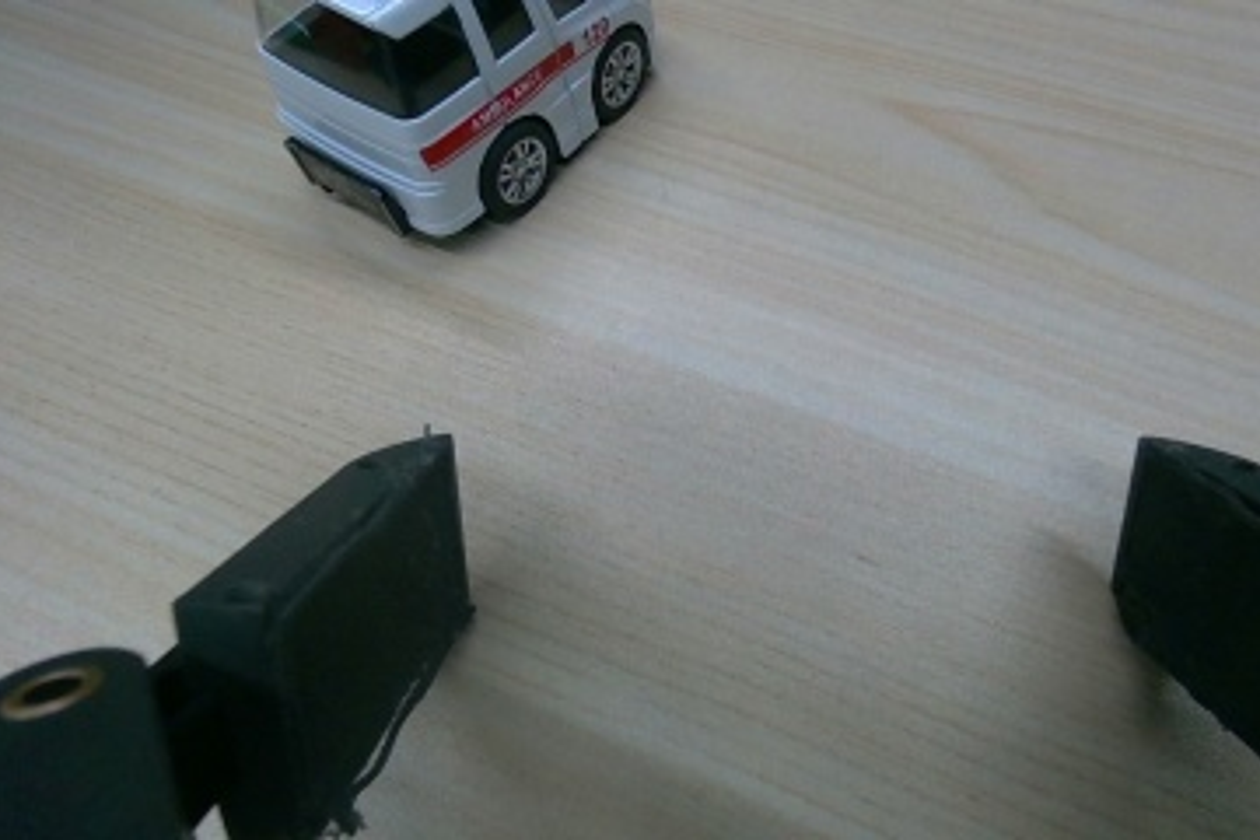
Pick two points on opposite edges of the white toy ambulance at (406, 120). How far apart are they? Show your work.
True size ≈ 5.4 cm
Endpoints: (281, 120), (614, 120)
Size in the image = 614 - 281 = 333 px
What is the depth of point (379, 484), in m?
0.072
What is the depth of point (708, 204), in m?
0.133
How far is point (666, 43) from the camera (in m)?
0.154
